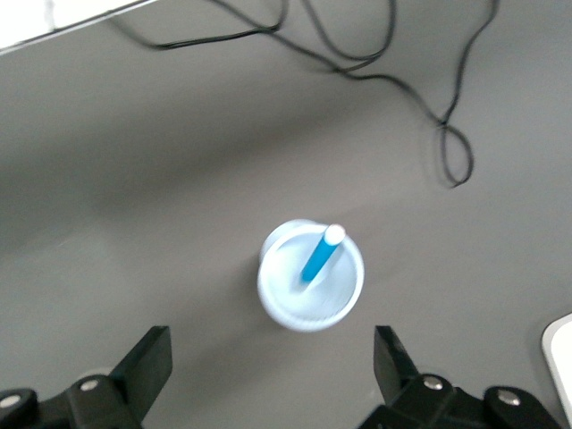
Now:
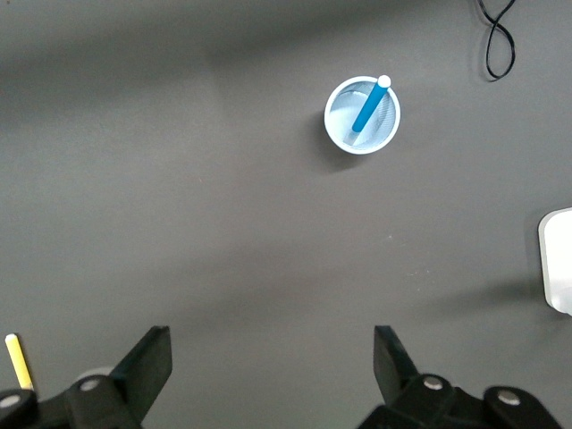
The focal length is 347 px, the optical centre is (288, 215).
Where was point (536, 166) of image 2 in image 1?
[523, 275]
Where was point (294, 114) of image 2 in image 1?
[222, 261]
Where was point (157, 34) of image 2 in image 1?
[19, 183]
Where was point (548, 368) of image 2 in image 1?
out of view
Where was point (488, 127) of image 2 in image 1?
[461, 239]
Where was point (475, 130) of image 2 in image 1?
[447, 246]
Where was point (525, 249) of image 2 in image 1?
[534, 375]
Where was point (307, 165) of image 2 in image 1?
[250, 323]
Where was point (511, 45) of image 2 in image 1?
[466, 145]
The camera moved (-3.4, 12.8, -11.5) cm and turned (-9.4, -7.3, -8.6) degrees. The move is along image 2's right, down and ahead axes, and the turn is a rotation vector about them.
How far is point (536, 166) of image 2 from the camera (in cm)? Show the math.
Same point in image 1: (523, 275)
Lens distortion: small
Corrected for the turn = (523, 275) rotated by (9.4, 7.3, 8.6) degrees = (578, 261)
Disparity in y = 261 - 166 = 95 px
Pixels from centre = 261 - 215 = 46 px
Depth = (focal length * move down - pixels from centre * move ahead) / disparity = (347 * 12.8 - 46 * (-11.5)) / 95 = (4441.6 - (-529)) / 95 = 4970.6 / 95 = 52.3 cm
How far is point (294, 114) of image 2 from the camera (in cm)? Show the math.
Same point in image 1: (222, 261)
Lens distortion: small
Corrected for the turn = (222, 261) rotated by (9.4, 7.3, 8.6) degrees = (265, 197)
Disparity in y = 197 - 114 = 83 px
Pixels from centre = 197 - 215 = -18 px
Depth = (focal length * move down - pixels from centre * move ahead) / disparity = (347 * 12.8 - (-18) * (-11.5)) / 83 = (4441.6 - 207) / 83 = 4234.6 / 83 = 51.0 cm
